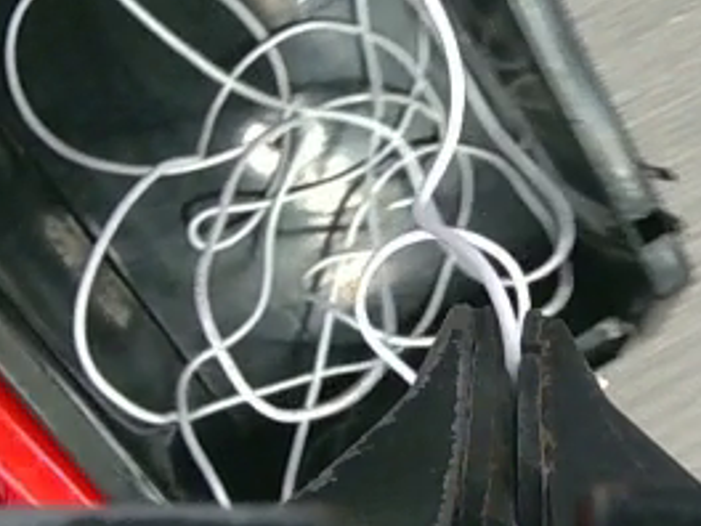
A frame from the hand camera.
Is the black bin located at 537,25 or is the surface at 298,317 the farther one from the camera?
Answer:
surface at 298,317
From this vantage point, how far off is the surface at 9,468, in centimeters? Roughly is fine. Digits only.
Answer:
20
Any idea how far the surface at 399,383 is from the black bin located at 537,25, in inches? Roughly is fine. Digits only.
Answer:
5
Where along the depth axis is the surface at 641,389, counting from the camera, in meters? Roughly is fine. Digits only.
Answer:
0.31
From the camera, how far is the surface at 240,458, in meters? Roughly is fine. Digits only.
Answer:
0.27
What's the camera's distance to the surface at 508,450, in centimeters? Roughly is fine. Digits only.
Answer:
9
